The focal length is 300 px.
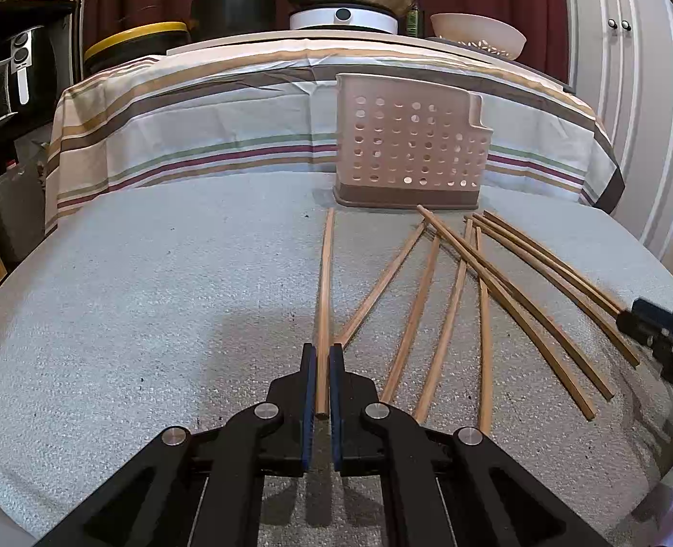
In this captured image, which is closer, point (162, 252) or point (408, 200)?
point (162, 252)

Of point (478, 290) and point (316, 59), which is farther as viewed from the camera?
point (316, 59)

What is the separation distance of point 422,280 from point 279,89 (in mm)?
406

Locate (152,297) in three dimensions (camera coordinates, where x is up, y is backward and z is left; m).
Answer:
(-0.018, -0.193, 0.138)

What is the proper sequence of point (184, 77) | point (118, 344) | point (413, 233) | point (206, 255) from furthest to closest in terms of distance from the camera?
point (184, 77) → point (413, 233) → point (206, 255) → point (118, 344)

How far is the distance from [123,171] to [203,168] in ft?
0.59

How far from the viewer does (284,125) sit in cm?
46.4

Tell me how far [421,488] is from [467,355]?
13.3cm

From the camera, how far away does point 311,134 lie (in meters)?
0.47

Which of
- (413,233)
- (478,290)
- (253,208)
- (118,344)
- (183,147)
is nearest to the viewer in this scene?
(118,344)

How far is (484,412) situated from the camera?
0.421 ft

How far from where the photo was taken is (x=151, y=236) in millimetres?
266

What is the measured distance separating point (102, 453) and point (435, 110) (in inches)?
15.32

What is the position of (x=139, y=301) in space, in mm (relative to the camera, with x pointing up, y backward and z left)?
(-20, -188, 149)

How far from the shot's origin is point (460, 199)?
34.1cm

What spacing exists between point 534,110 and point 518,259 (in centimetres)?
42.0

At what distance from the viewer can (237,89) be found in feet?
1.37

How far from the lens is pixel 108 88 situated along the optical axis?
39.4cm

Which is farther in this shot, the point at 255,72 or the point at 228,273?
the point at 255,72

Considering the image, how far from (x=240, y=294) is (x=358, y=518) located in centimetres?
16.0

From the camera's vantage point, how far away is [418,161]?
1.002 ft

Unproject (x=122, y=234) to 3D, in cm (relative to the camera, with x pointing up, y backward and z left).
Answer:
(4.6, -27.1, 24.0)

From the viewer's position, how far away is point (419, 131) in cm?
28.4
